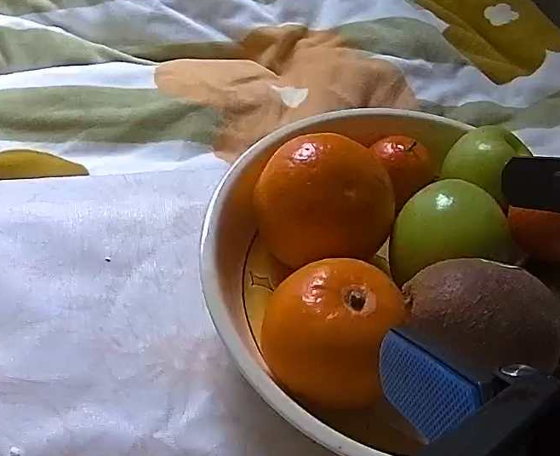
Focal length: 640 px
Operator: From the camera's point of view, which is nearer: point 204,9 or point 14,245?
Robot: point 14,245
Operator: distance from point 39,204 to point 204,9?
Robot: 50.8 centimeters
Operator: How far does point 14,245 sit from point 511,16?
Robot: 77.6 centimeters
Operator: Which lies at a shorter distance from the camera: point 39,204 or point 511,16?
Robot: point 39,204
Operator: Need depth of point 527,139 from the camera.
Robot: 65.6 centimeters
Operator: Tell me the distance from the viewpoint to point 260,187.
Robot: 27.2 centimeters
